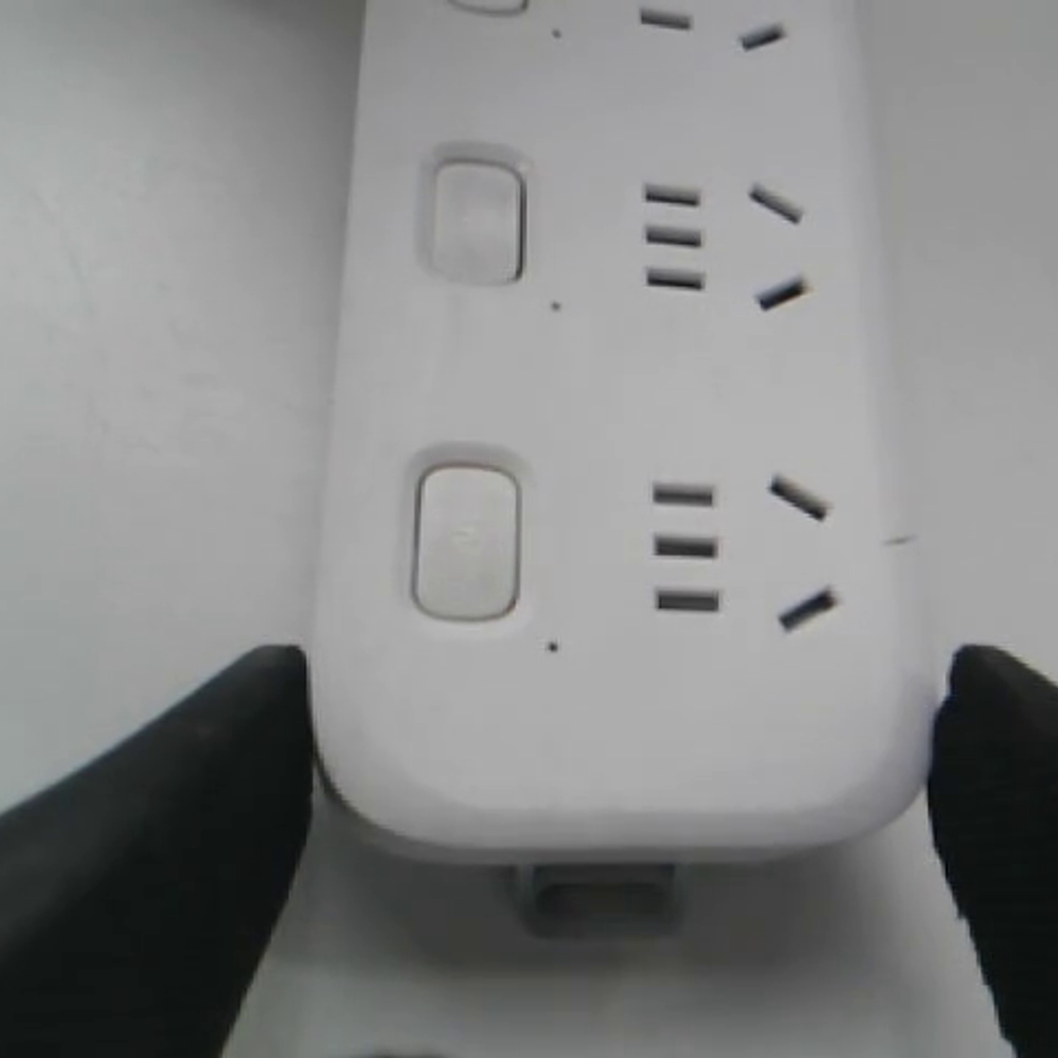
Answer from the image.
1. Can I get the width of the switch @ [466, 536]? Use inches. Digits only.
0.4
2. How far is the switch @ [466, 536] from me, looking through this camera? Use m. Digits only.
0.107
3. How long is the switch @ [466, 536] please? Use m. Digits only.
0.016
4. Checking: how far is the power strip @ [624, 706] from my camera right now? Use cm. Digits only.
10.3
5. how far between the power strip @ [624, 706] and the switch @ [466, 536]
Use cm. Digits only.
2.3
